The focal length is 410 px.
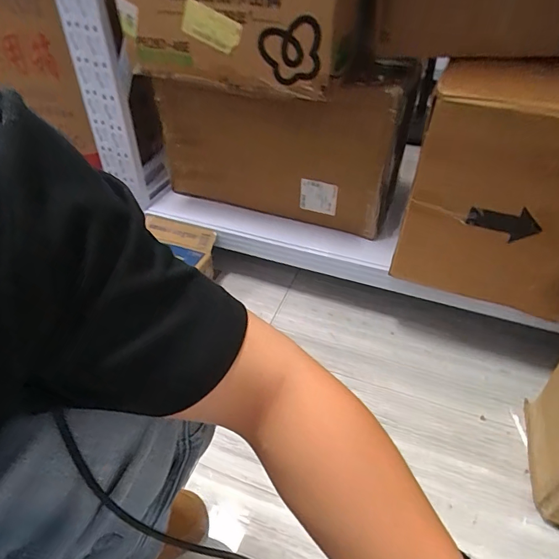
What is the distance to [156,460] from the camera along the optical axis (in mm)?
313

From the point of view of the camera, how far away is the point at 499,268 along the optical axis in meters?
0.688

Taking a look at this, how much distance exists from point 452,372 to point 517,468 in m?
0.189

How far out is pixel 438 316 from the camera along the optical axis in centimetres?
89.6

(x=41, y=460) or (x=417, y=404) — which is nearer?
(x=41, y=460)

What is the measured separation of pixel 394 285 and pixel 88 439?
66.0cm

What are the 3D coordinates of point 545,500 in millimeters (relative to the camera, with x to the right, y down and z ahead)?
(383, 318, 589)

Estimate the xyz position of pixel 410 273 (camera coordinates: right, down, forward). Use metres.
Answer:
(0.247, -0.012, 0.770)

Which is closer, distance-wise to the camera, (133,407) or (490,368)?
(133,407)

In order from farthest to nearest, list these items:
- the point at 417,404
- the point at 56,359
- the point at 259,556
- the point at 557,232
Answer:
1. the point at 417,404
2. the point at 557,232
3. the point at 259,556
4. the point at 56,359

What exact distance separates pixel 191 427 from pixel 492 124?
61.4 centimetres

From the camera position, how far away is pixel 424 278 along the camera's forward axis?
2.507 feet

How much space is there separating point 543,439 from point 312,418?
55.7cm

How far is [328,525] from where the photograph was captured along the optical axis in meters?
0.243

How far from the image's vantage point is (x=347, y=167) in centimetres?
84.6

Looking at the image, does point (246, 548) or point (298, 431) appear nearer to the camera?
point (298, 431)

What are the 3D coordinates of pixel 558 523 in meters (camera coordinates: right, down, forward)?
(0.399, 0.350, 0.584)

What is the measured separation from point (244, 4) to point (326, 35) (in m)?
0.133

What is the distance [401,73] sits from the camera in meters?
0.798

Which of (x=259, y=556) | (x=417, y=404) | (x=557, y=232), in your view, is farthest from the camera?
(x=417, y=404)

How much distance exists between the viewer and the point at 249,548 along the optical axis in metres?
0.570

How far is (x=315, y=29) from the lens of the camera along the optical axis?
0.596 metres

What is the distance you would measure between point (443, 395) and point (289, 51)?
652 millimetres
